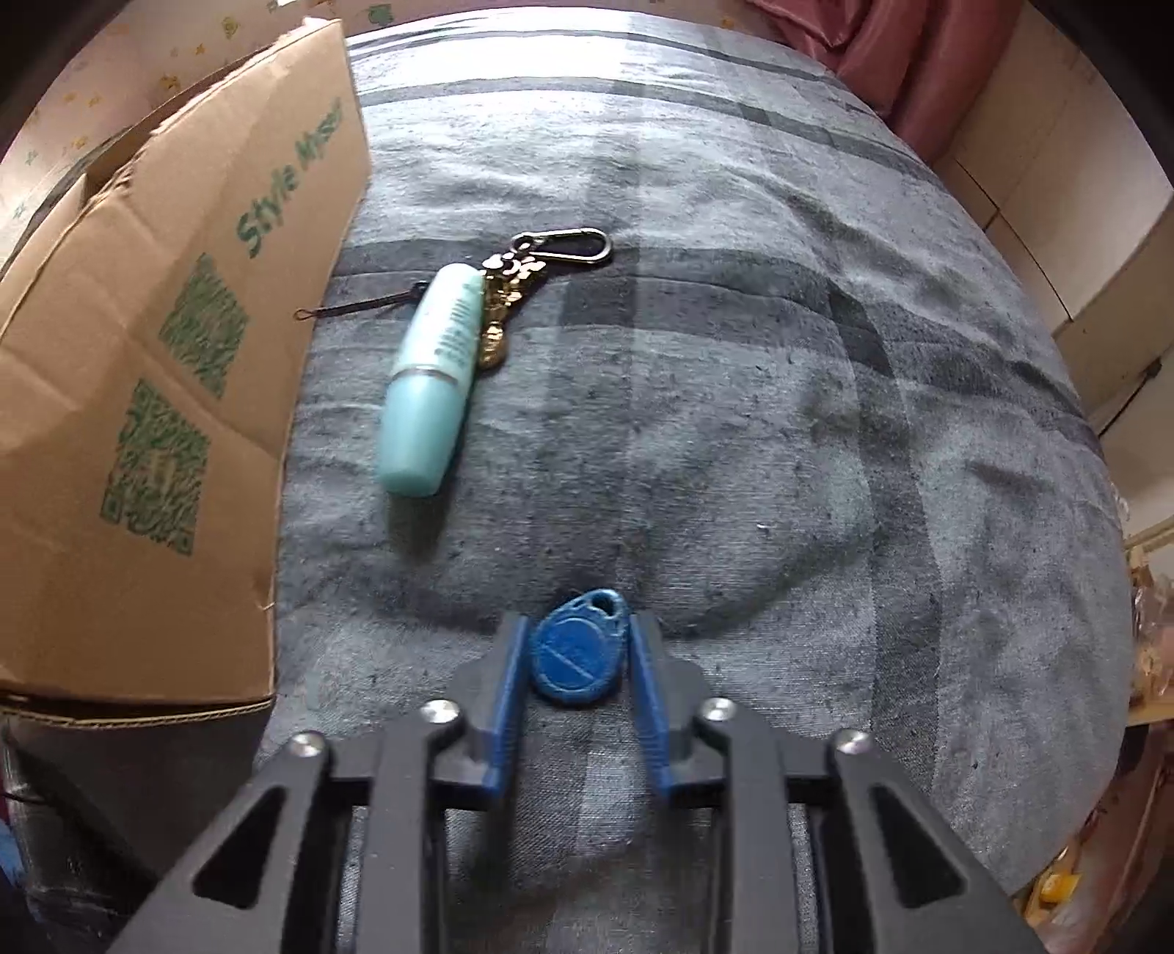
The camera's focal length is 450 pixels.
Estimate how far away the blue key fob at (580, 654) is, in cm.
11.7
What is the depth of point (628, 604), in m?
0.120
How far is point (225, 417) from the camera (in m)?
0.097
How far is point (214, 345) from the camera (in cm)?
8.8
